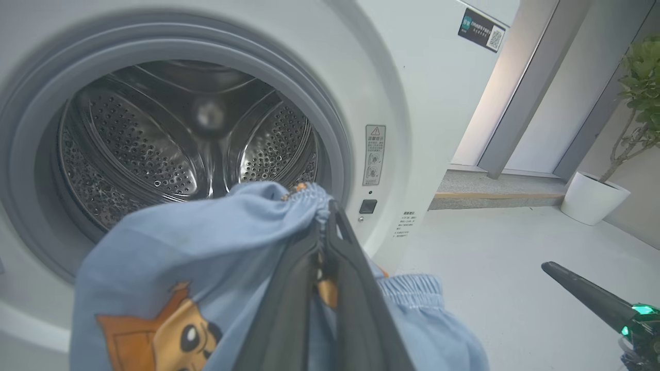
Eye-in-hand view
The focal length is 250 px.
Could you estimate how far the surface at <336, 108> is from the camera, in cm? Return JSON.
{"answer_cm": 25.9}
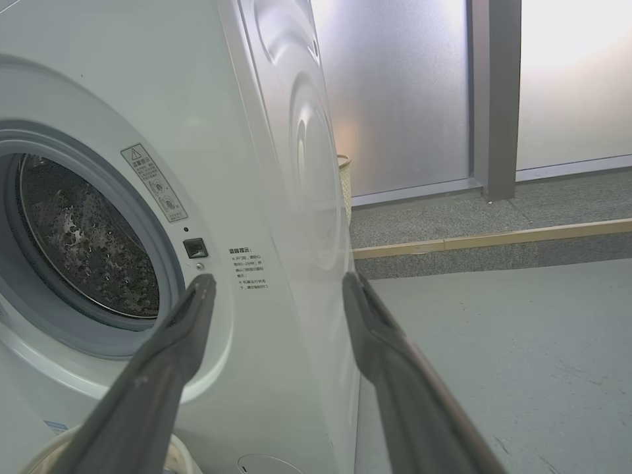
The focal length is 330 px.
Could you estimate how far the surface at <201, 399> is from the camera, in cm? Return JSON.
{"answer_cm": 42.5}
